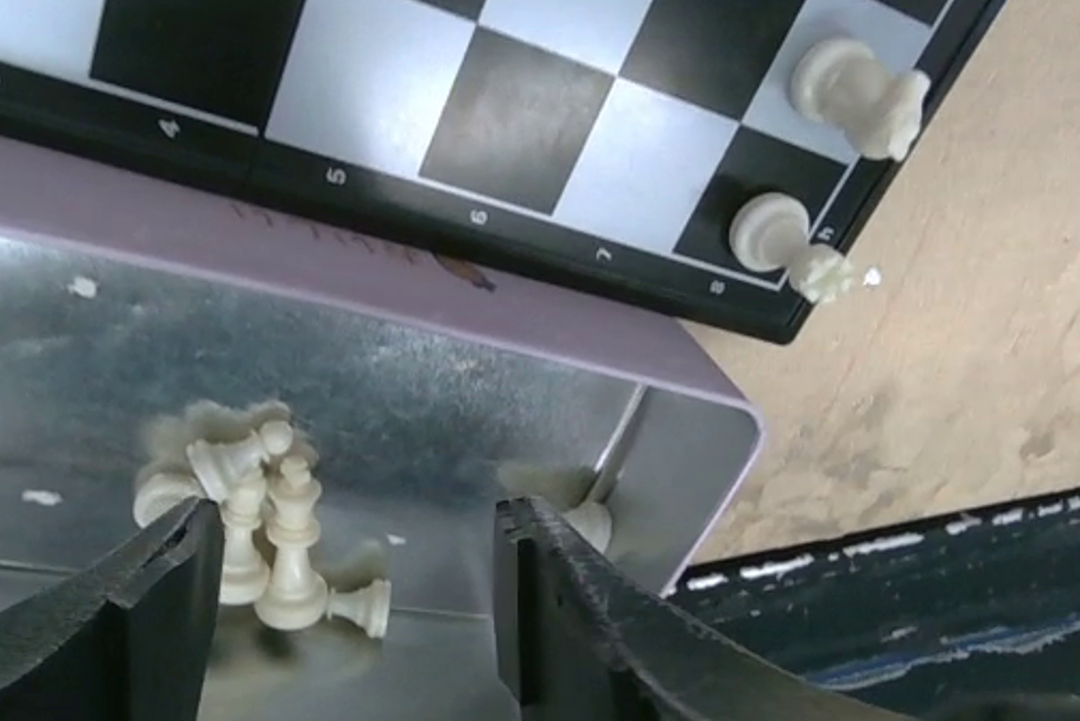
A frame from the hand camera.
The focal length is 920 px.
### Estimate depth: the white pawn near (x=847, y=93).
Roughly 18.2 centimetres

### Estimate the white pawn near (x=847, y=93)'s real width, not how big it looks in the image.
Roughly 1.6 centimetres

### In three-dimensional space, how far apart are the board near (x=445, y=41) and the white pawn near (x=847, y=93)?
Roughly 8.1 centimetres

